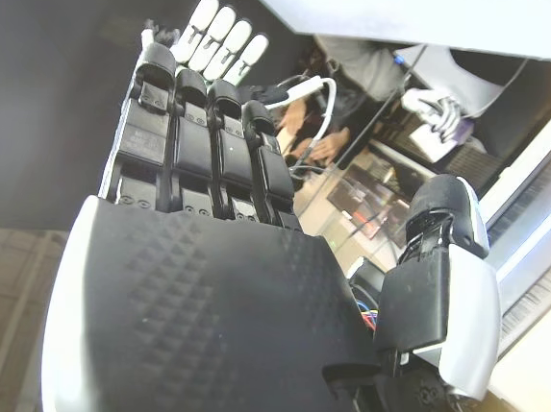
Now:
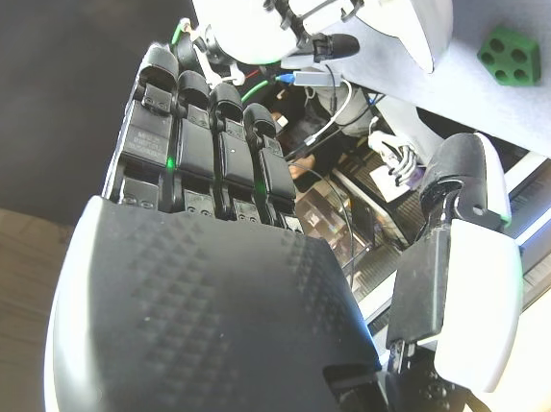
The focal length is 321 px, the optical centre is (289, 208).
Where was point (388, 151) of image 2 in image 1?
[427, 107]
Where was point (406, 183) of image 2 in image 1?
[452, 138]
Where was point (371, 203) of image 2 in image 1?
[417, 167]
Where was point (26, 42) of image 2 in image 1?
[59, 75]
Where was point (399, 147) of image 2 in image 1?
[438, 100]
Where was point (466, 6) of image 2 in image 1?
out of view
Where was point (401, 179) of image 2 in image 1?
[445, 134]
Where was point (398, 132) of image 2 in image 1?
[434, 84]
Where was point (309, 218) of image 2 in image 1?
[354, 194]
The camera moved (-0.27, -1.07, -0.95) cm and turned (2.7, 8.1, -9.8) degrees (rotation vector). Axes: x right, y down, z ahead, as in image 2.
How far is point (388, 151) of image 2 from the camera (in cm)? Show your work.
Same point in image 1: (427, 107)
Lens distortion: small
With the camera's turn undone = (427, 107) rotated by (-2.7, -8.1, 9.8) degrees = (388, 148)
Parallax in y = 148 - 151 = -3 px, too small to triangulate
Depth by eye ≈ 111.2 cm
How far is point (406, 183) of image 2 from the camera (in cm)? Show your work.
Same point in image 1: (452, 138)
Lens distortion: small
With the camera's turn undone = (452, 138) rotated by (-2.7, -8.1, 9.8) degrees = (405, 180)
Parallax in y = 180 - 183 = -3 px, too small to triangulate
Depth by eye ≈ 112.6 cm
